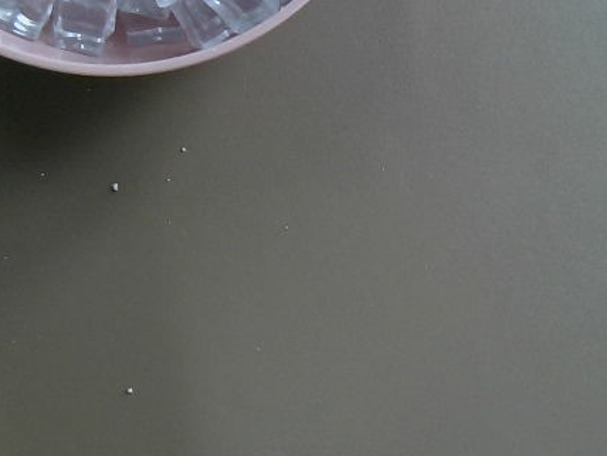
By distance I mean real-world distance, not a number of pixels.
Operator: How far from the spot at pixel (82, 240) is the spot at pixel (482, 411)?
Robot: 8.4 inches
Operator: what is distance of the spot at pixel (82, 240) to the camera
Robot: 12.5 inches
Operator: Based on this photo, what's the distance between the spot at pixel (366, 60) and the spot at pixel (394, 299)?
Robot: 4.6 inches
